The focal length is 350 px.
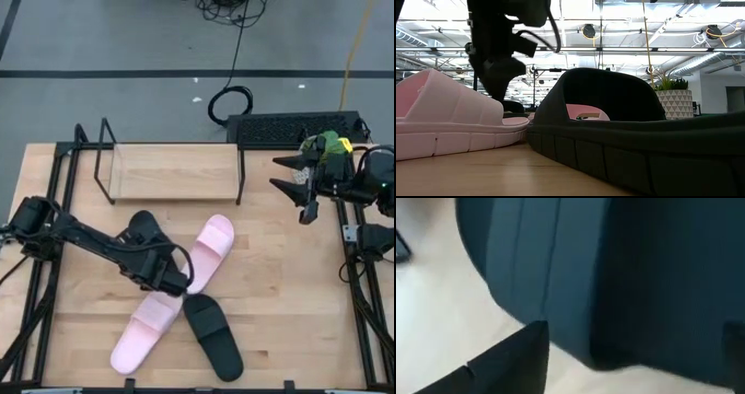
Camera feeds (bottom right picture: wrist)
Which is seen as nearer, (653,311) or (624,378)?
(653,311)

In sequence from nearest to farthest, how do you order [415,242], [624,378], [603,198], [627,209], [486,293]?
[603,198] < [627,209] < [624,378] < [486,293] < [415,242]

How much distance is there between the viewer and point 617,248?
146 mm

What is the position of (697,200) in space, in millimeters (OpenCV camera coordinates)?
(52, -39, 136)

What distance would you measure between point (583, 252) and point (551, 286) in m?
0.021

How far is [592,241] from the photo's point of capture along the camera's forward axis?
124 millimetres

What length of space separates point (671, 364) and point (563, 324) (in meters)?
0.053

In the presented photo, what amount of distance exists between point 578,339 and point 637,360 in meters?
0.038

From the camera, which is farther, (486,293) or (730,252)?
(486,293)

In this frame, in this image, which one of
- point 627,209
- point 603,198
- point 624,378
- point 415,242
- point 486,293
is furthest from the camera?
point 415,242

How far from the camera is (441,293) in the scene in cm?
25.9

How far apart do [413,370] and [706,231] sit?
0.813 feet

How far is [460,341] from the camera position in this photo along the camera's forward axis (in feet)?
0.833

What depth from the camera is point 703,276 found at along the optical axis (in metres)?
0.139

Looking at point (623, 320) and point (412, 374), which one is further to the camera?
point (412, 374)

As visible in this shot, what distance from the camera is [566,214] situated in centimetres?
13.0

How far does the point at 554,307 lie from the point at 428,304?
6.43 inches

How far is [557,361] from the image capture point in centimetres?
20.9

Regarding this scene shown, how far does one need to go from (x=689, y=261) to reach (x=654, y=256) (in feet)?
0.049

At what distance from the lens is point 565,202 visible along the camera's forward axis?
0.425 feet

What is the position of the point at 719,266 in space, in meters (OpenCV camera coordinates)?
(0.061, -0.012, 0.135)

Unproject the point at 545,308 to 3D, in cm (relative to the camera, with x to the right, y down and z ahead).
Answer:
(-1.0, 0.5, 14.2)

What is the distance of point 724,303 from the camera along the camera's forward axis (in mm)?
136
